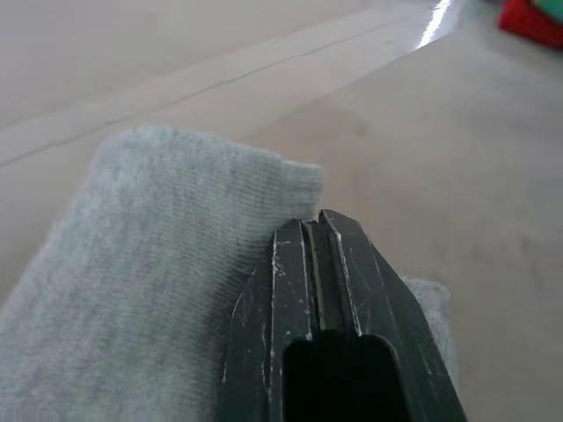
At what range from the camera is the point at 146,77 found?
6.59 inches

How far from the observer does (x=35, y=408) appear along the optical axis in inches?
2.20

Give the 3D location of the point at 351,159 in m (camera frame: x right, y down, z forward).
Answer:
(0.028, -0.020, 0.144)

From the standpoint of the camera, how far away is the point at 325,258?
0.071 metres

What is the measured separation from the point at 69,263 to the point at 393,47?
0.730 feet

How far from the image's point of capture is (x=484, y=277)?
11.3cm

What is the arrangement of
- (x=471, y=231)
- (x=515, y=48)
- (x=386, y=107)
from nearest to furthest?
(x=471, y=231) → (x=386, y=107) → (x=515, y=48)

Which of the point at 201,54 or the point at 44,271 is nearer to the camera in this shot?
the point at 44,271

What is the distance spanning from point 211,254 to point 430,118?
14.0cm

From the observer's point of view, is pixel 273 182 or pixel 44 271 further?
pixel 273 182

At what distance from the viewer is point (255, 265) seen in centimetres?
8.4

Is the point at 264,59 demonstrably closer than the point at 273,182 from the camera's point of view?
No

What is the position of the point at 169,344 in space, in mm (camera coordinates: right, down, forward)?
(-23, 27, 70)

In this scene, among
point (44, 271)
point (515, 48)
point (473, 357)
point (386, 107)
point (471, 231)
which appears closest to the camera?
point (44, 271)

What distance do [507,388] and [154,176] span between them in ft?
0.346

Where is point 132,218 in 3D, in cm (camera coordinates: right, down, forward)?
(-3.3, 0.2, 7.6)

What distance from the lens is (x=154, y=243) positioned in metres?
0.075

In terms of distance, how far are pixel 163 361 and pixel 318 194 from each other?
55 mm

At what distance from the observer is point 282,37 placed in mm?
213

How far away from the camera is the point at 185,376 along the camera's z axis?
0.223ft

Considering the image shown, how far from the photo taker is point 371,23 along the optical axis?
0.244 m
